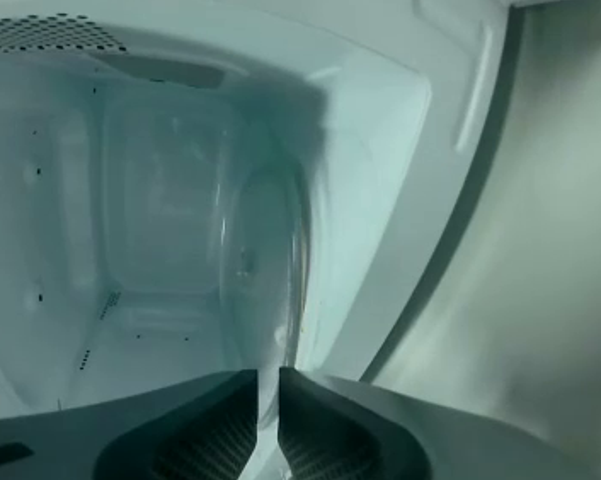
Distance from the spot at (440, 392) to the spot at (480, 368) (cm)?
They're about 2.2 centimetres apart.
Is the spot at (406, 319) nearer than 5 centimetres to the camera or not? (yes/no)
no
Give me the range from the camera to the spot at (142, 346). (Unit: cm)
The camera is 27.6 centimetres from the spot at (142, 346).
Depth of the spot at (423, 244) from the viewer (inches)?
The spot at (423, 244) sits about 3.4 inches away.
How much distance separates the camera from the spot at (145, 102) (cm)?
Around 24.3 centimetres.
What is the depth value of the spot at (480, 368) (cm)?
8.2 centimetres, roughly.
